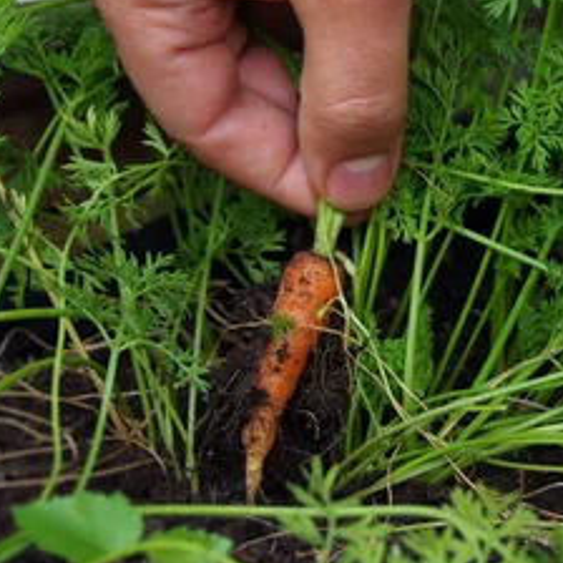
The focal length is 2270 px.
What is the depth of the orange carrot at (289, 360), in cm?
50.4
